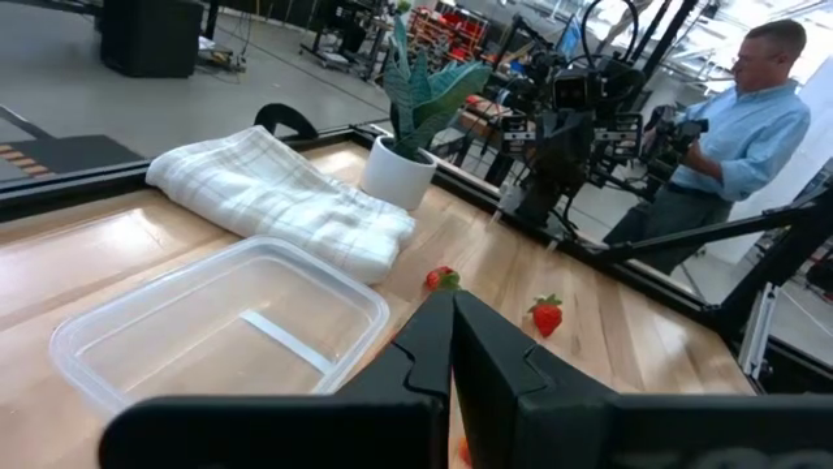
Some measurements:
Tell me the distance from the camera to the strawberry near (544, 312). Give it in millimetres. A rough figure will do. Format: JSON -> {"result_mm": 476}
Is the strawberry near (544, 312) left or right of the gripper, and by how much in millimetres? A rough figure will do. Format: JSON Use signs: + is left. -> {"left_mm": -130}
